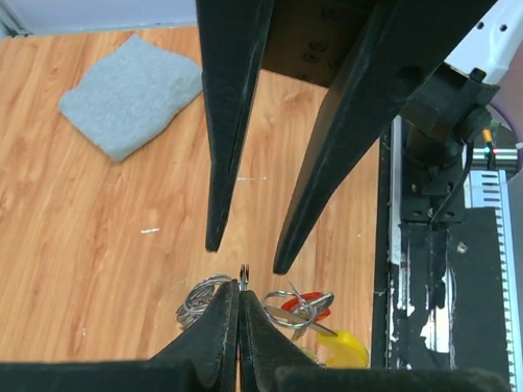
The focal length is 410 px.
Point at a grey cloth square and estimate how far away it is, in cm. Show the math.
Location: (134, 90)
Opposite edges: (87, 137), (172, 52)
Size in pixels = sqrt((172 - 87)^2 + (137 - 52)^2) = 120 px
Real size: about 18.8 cm
Distance from the camera = focal length * real size / size in pixels = 410 * 18.8 / 120 = 64.2 cm
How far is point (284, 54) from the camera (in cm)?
15.2
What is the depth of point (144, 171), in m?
0.592
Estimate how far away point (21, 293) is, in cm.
56.0
